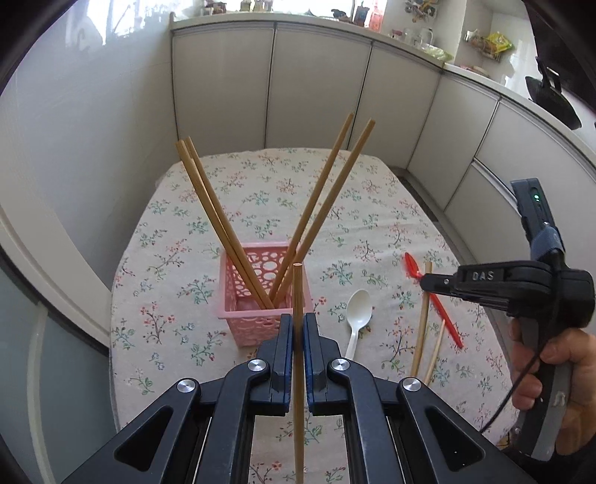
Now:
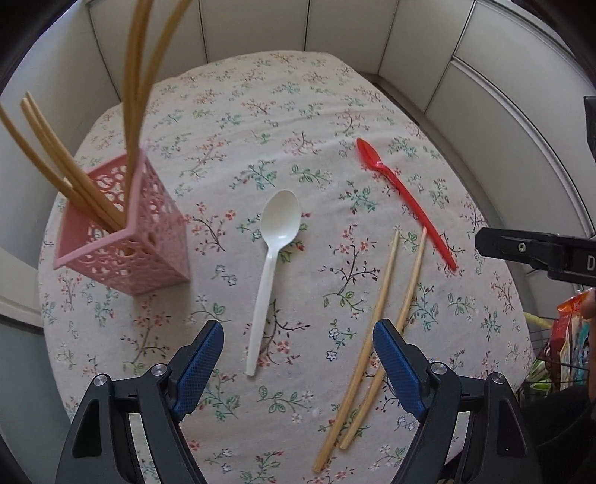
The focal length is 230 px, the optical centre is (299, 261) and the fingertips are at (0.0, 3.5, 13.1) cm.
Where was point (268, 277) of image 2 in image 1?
[352, 348]
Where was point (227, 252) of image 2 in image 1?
[320, 327]
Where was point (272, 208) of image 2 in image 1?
[354, 301]
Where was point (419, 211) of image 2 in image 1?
[441, 308]
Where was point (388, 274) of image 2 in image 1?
[419, 350]
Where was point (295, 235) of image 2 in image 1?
[368, 321]
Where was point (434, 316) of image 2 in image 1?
[447, 378]
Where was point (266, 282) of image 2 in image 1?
[351, 350]
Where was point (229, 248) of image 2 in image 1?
[322, 325]
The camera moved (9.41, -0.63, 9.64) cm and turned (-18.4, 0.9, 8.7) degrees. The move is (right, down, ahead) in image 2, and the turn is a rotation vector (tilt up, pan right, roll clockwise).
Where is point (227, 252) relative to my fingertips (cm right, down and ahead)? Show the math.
Same point in image 1: (320, 327)
Lens distortion: small
Corrected for the turn = (320, 327) rotated by (18.4, -0.9, -8.7) degrees = (320, 248)
Shift in x = 320 − 227 = 93 px
Pixels from centre = 320 − 299 = 21 px
Depth = (focal length × move right − pixels from centre × move ahead) ÷ shift = (230 × 9.41 − 21 × 9.64) ÷ 93 = (2164.3 − 202.44) ÷ 93 = 1961.86 ÷ 93 = 21.1 cm
Right of the camera ≈ -6.8 cm
Down from the camera ≈ -0.8 cm
Offset = (right, down, depth) − fingertips = (-6.8, -0.8, 21.1) − (0.0, 3.5, 13.1) = (-6.8, -4.3, 8.0) cm
Between the fingers? no
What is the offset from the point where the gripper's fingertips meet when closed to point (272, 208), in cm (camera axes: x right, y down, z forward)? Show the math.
Same point in image 1: (354, 301)
Lens distortion: small
Corrected for the turn = (354, 301) rotated by (18.4, -0.9, -8.7) degrees = (350, 218)
Shift in x = 350 − 272 = 78 px
Pixels from centre = 350 − 299 = 51 px
Depth = (focal length × move right − pixels from centre × move ahead) ÷ shift = (230 × 9.41 − 51 × 9.64) ÷ 78 = (2164.3 − 491.64) ÷ 78 = 1672.66 ÷ 78 = 21.4 cm
Right of the camera ≈ -2.5 cm
Down from the camera ≈ -5.1 cm
Offset = (right, down, depth) − fingertips = (-2.5, -5.1, 21.4) − (0.0, 3.5, 13.1) = (-2.5, -8.6, 8.3) cm
Between the fingers? no
